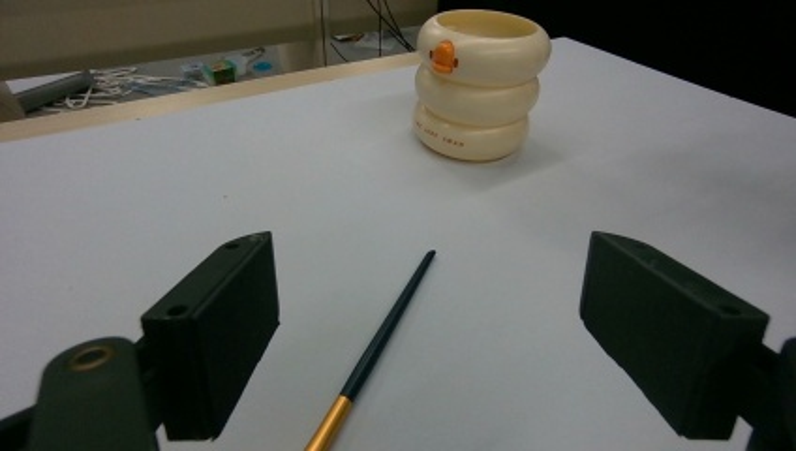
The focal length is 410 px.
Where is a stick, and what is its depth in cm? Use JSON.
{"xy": [389, 329], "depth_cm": 21.3}
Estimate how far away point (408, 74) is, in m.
0.495
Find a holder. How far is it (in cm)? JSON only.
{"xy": [483, 85], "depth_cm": 29.7}
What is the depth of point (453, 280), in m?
0.244
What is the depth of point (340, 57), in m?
2.075
